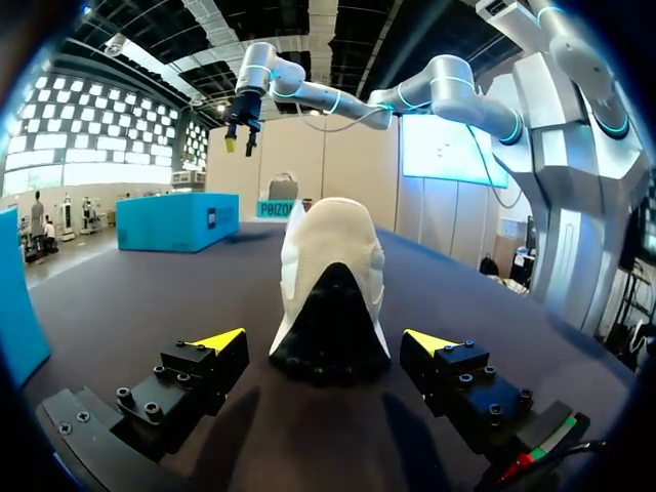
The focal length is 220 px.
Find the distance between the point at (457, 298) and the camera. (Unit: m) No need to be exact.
~0.28 meters.
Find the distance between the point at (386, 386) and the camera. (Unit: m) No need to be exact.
~0.13 meters.
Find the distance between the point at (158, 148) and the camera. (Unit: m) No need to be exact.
~4.09 meters.
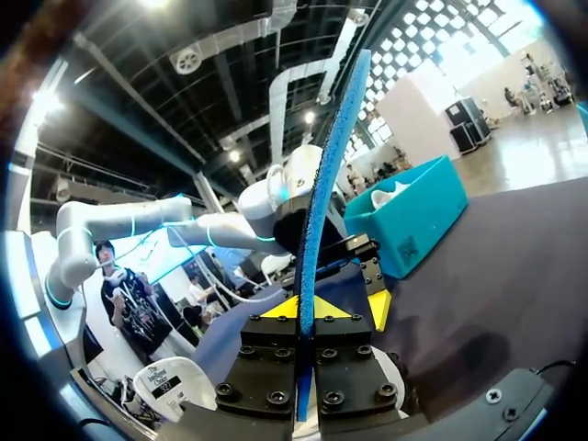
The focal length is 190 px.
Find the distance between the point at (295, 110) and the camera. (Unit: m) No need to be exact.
~6.48 meters.
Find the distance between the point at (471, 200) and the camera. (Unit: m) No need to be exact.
~0.37 meters.
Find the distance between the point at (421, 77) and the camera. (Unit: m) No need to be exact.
~3.44 meters.
